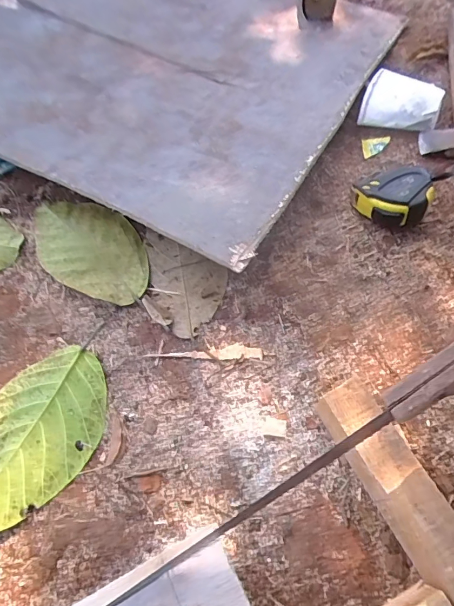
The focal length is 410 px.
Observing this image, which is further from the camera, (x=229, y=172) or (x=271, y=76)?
(x=271, y=76)

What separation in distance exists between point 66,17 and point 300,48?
36.9 cm

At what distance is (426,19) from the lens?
2.058 feet

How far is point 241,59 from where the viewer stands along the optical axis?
575 millimetres

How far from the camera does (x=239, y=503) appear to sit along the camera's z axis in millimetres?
379

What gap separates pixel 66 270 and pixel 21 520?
26.4cm

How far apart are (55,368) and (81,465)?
10.5cm

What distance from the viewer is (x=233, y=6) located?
64.9 cm

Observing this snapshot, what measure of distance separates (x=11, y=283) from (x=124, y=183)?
0.184 metres

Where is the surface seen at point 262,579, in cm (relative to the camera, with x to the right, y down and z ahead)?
(3.0, 23.6, 35.4)

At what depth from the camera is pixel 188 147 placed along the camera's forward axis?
505 mm

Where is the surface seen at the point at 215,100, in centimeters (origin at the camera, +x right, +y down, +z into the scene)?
(-1.5, -26.7, 54.7)

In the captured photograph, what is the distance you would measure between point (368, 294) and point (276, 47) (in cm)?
39.8

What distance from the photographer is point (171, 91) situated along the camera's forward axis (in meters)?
0.558

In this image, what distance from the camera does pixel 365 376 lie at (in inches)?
16.42

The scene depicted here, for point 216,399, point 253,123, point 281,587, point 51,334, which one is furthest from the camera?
point 253,123

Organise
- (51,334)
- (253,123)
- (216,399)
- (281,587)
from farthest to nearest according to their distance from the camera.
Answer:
(253,123) > (51,334) > (216,399) > (281,587)

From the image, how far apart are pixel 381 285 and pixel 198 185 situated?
23.5cm

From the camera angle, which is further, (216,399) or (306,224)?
(306,224)

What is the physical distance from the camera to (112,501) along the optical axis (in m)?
0.389

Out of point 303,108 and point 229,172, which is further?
point 303,108

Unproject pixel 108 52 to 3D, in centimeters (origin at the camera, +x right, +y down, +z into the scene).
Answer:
(-17.3, -36.5, 60.5)

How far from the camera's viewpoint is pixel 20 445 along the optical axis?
40.5 centimetres
